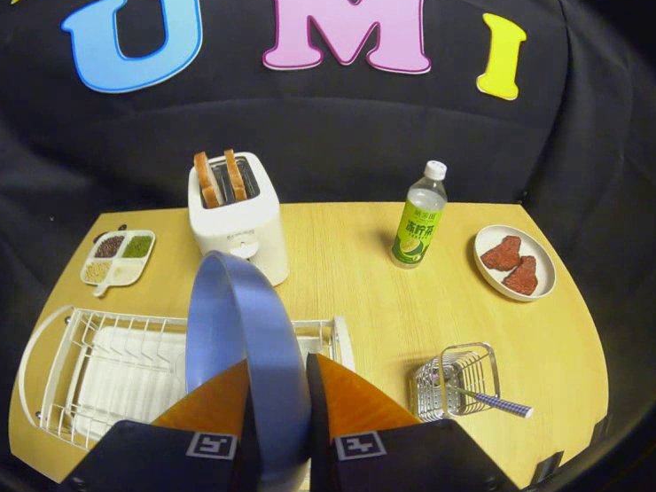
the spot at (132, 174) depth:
550 mm
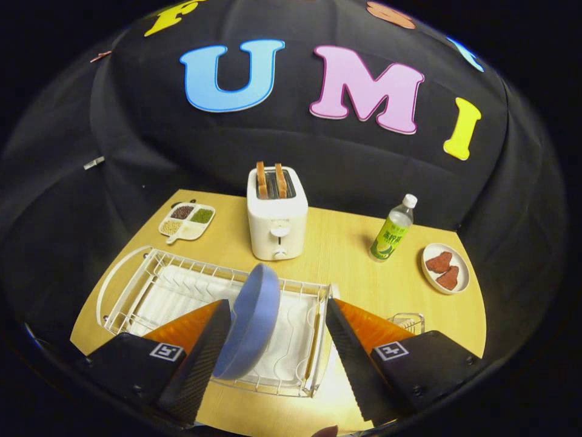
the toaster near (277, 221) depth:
364 mm
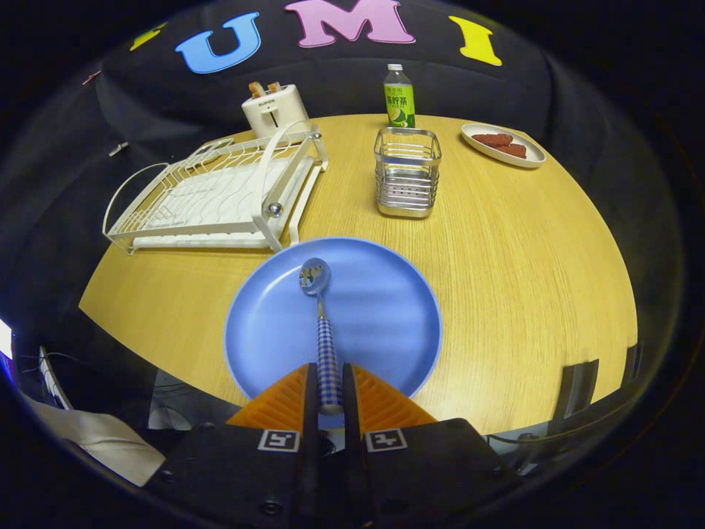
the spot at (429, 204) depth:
268 mm
